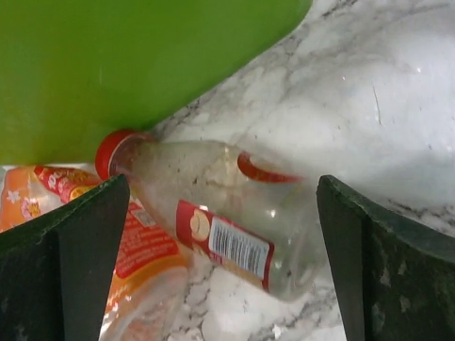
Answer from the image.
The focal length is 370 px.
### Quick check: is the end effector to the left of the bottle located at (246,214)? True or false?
True.

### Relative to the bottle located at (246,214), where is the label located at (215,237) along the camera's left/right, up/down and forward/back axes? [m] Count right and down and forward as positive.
-0.014, 0.012, 0.007

